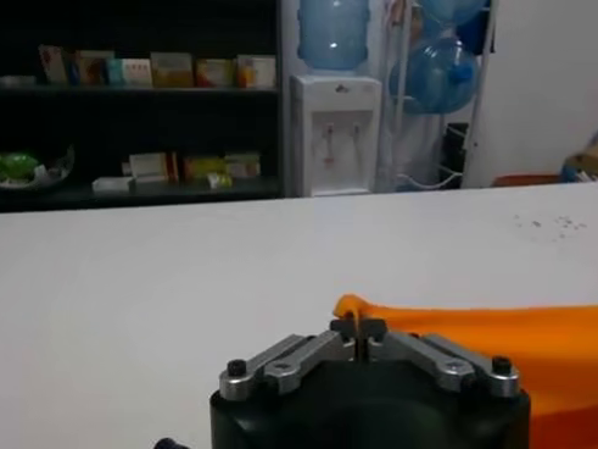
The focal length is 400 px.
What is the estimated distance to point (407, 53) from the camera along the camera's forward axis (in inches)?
57.62

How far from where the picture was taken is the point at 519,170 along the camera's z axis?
209.1 cm

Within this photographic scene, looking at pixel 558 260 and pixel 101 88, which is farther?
pixel 101 88

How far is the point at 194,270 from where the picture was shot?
0.474m

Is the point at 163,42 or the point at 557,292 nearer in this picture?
the point at 557,292

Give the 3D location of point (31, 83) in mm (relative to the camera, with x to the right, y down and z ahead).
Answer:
(-951, -500, 1518)

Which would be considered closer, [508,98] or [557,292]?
[557,292]

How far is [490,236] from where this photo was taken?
53.8 centimetres

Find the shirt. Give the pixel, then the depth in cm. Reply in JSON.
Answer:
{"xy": [577, 353], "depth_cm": 23.7}

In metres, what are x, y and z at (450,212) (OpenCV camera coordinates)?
(0.235, -0.018, 0.607)

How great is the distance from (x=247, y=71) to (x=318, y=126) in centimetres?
33.3

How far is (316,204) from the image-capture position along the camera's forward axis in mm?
640

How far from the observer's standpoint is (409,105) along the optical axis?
5.177ft

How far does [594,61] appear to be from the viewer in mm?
1896

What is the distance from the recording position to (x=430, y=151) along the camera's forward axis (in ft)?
6.440

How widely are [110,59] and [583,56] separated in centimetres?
214.9

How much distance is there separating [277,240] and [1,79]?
4.933ft

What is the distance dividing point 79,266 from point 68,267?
0.037ft
